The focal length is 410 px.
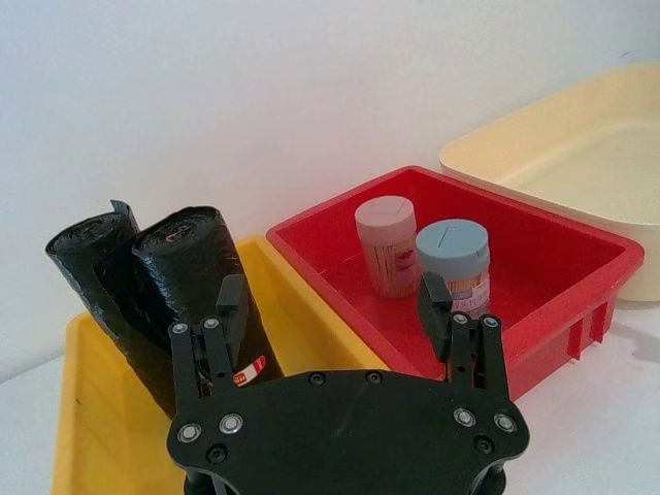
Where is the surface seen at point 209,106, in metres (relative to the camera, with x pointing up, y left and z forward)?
(0.146, 0.121, 0.406)

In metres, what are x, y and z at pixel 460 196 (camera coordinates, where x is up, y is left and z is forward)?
(0.052, -0.121, 0.380)

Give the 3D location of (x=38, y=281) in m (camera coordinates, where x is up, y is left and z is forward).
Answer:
(-0.029, 0.290, 0.399)

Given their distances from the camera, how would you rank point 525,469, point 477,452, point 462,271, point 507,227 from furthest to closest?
point 507,227 → point 462,271 → point 525,469 → point 477,452

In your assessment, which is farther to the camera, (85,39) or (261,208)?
(261,208)

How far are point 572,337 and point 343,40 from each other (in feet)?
1.195

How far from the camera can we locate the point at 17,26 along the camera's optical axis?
321 millimetres

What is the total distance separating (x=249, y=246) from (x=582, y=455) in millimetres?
288

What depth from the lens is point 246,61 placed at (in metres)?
0.404

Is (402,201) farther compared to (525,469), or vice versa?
(402,201)

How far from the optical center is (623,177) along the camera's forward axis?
0.453 m

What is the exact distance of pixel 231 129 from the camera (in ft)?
1.389

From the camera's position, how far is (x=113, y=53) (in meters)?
0.355

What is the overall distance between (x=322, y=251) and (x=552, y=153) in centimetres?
33.8

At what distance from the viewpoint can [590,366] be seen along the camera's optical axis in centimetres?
27.0

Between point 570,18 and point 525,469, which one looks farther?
point 570,18

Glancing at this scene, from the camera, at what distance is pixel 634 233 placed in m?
0.262

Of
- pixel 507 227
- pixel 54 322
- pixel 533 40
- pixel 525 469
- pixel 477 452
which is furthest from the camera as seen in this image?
pixel 533 40

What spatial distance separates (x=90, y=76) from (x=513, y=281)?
0.411 m

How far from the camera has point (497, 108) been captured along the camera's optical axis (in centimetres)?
56.7

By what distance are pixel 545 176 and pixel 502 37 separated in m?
0.193

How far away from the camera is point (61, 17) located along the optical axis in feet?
1.082

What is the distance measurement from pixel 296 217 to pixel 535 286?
226 millimetres
